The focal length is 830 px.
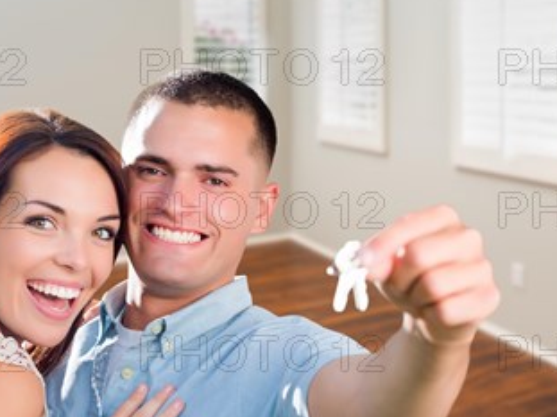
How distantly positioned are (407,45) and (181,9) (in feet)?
6.51

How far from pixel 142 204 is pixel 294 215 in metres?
5.65

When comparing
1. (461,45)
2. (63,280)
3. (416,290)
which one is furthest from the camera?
(461,45)

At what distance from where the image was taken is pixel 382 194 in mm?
5409

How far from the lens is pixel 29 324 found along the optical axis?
3.18 ft

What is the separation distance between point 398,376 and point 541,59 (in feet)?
10.9

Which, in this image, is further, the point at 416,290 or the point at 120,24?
the point at 120,24

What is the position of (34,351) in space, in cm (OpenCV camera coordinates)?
(-34, 20, 115)

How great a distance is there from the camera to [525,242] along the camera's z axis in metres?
3.99

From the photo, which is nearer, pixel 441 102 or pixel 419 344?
pixel 419 344

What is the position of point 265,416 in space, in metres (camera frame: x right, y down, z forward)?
(-0.01, 0.23, 0.91)

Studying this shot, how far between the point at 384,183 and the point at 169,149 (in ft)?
14.5

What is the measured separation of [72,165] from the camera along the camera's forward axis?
38.2 inches

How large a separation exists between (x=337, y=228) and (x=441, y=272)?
5.46 m

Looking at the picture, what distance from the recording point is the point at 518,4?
12.8ft

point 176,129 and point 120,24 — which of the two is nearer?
point 176,129

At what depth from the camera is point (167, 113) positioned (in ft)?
3.48

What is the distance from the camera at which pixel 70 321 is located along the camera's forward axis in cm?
102

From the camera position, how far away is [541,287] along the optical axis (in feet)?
12.8

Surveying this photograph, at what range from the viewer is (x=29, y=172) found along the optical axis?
96 centimetres

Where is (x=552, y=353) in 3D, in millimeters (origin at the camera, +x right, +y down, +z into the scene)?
(1307, 691, 3851)

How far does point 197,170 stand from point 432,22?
3.95m

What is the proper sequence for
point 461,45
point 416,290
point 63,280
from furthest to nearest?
point 461,45
point 63,280
point 416,290
